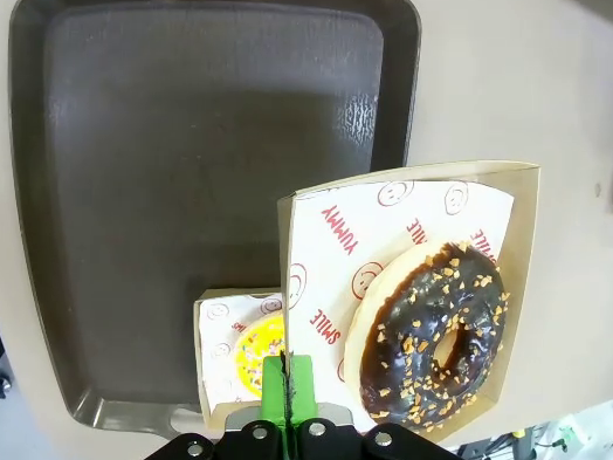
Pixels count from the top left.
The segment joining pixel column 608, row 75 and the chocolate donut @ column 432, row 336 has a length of 36.8 centimetres.
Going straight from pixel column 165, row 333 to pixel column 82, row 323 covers 7.7 centimetres.
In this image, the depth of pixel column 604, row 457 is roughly 64.2 centimetres.
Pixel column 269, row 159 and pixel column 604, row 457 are 90.7 centimetres apart.
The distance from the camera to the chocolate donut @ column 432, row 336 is 16.2 centimetres.
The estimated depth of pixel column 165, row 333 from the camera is 34.8 centimetres.
